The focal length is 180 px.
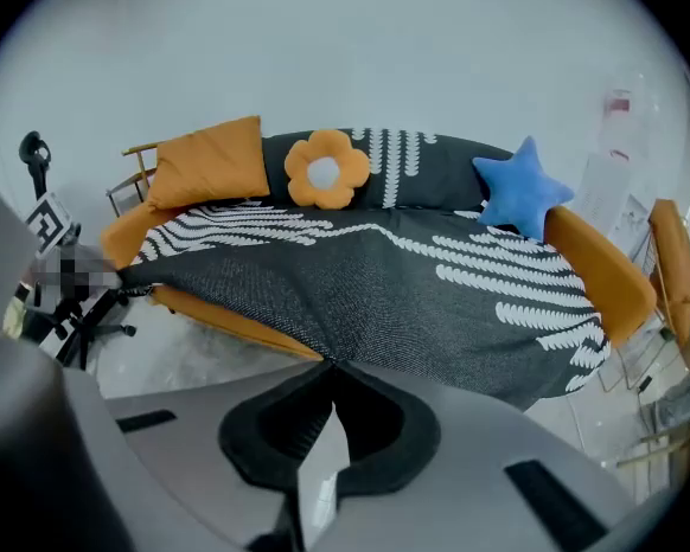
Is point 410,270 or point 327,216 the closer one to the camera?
point 410,270

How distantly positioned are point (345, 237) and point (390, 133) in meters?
0.448

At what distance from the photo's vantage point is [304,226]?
1.507 ft

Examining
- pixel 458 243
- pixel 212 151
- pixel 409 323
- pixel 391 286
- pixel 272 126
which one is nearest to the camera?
pixel 409 323

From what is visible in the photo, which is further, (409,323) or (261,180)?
(261,180)

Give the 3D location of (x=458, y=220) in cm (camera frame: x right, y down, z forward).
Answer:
(36.0, -17.5, 50.2)

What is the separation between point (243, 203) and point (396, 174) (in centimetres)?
65.6

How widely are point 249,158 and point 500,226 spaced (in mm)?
920

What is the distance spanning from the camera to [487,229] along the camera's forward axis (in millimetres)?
440

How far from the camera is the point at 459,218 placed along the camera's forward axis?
20.50 inches

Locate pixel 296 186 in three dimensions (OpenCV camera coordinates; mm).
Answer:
(-170, -321, 588)

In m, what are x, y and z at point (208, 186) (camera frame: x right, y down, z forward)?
(-0.486, -0.321, 0.502)

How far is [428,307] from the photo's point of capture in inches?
10.27

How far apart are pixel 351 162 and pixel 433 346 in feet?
1.827

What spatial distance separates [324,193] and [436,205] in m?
0.398

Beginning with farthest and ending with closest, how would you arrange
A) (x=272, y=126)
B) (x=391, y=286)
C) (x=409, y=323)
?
(x=272, y=126), (x=391, y=286), (x=409, y=323)

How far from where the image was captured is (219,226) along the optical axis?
476mm

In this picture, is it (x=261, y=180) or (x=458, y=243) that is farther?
(x=261, y=180)

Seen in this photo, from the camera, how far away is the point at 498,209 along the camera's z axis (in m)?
0.448

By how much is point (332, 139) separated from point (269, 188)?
320 mm

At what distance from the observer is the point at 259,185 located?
1.915ft

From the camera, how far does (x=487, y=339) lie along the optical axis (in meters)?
0.214

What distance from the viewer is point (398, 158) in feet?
1.742
